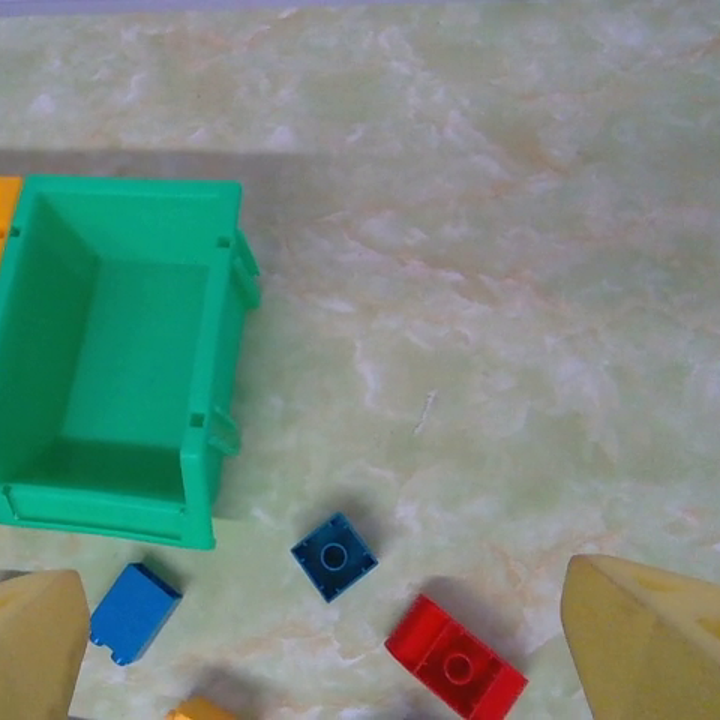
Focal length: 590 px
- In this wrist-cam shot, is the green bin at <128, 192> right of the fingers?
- Nope
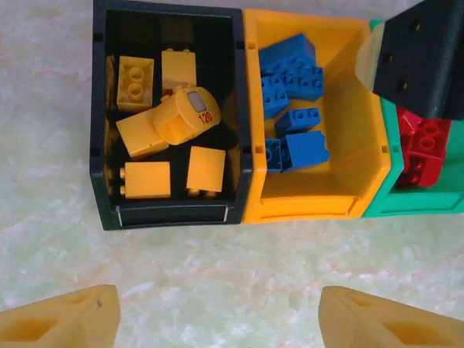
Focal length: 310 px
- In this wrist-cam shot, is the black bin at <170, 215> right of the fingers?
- Nope
